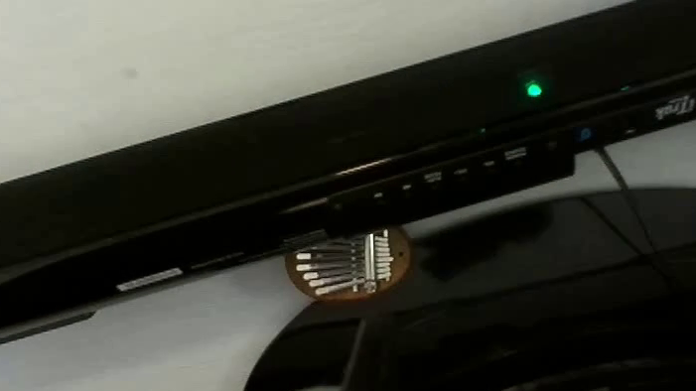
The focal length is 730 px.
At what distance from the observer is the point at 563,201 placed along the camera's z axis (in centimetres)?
40.4

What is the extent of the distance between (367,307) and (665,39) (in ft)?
0.702

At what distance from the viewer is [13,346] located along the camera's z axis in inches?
17.72

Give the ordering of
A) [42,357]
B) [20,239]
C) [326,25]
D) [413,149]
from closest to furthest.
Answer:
[413,149] → [20,239] → [326,25] → [42,357]

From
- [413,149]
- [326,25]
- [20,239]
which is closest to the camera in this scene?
[413,149]

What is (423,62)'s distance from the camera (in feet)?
1.217

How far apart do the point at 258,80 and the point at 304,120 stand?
56 millimetres

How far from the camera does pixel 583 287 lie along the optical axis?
41.5 cm

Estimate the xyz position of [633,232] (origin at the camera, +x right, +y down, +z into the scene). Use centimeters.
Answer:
(16.6, 2.1, 40.5)

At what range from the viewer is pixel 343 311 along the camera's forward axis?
0.422 m

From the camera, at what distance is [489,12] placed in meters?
0.385

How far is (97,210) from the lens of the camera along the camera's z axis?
0.357 m

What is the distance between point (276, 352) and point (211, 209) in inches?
5.01

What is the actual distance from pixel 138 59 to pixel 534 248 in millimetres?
236

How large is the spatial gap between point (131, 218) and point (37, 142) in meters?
0.102

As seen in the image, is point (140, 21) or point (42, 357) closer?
point (140, 21)

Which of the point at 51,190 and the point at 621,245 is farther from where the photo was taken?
the point at 621,245

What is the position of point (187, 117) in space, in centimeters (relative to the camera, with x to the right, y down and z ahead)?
(-8.4, -4.1, 41.0)

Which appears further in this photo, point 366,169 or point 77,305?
point 77,305

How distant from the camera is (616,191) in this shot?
1.322 ft

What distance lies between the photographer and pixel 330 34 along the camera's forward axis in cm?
39.3

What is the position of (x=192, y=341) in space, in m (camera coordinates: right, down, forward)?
(-0.091, 0.088, 0.446)

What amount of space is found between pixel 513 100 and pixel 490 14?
0.076 metres
